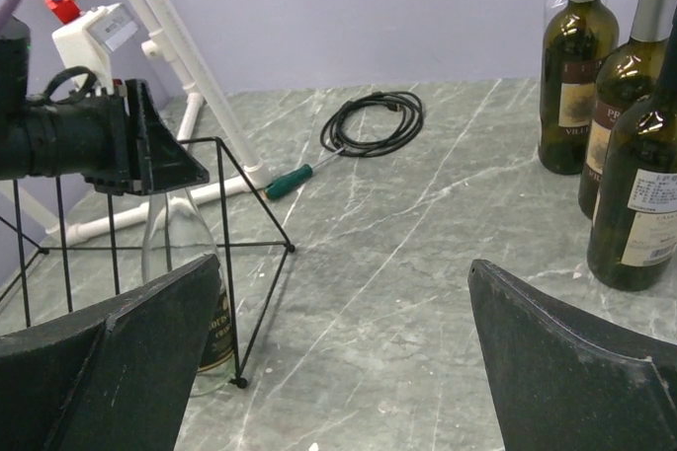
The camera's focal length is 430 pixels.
Relative to my fingertips, how far to the side is the wine bottle at (666,137)? -> Right 0.232 m.
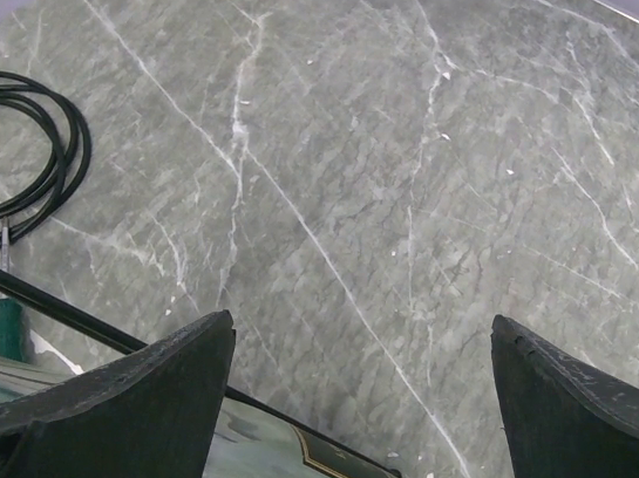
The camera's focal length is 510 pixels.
Relative to my fingertips, how far to the side is the green-handled screwdriver at (5,311)? -> Left 0.261 m.
